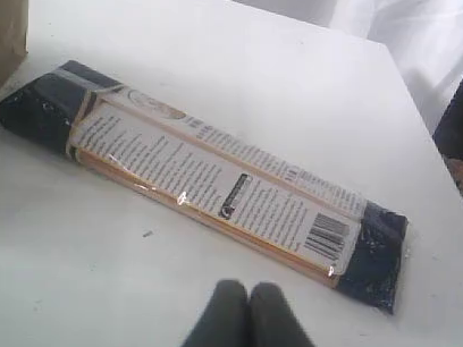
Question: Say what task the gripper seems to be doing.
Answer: Reaching for a wrapped package

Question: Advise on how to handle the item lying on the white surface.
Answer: Grip it gently across its narrow width so the wrapper doesn't tear or slip.

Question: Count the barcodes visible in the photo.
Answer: One

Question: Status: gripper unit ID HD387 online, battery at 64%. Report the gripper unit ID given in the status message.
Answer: HD387

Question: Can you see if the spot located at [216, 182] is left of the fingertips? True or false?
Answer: True.

